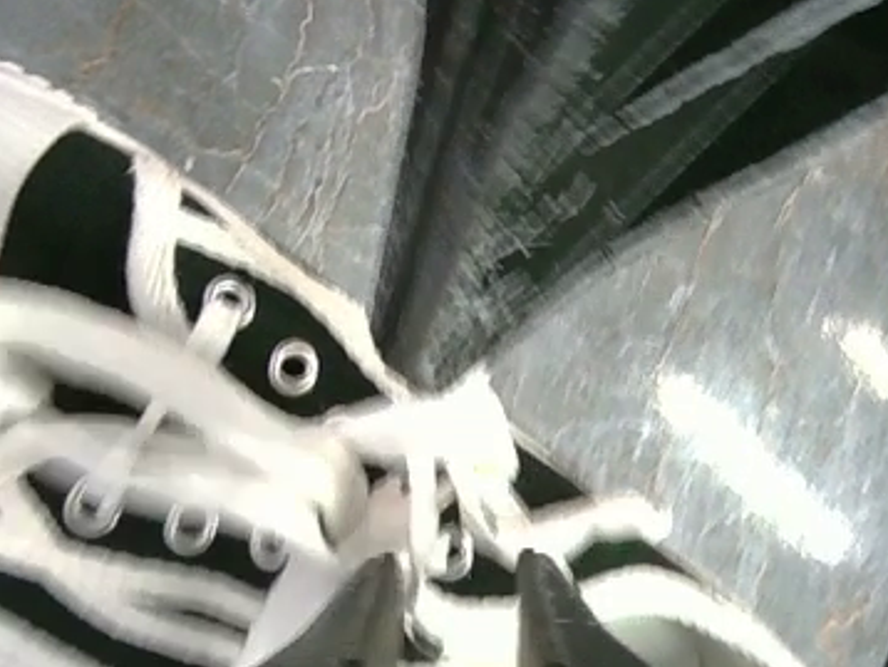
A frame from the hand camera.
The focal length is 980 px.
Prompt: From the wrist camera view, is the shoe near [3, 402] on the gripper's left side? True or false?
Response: True

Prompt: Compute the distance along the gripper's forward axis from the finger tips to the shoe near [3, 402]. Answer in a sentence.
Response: In the gripper's forward direction, the gap from the tips to the shoe near [3, 402] measures 0.8 in.

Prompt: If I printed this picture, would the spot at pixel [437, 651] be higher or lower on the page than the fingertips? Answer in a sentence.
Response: The spot at pixel [437, 651] is lower in the picture.

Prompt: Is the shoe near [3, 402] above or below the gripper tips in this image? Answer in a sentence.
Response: In the image, the shoe near [3, 402] is above the gripper tips.

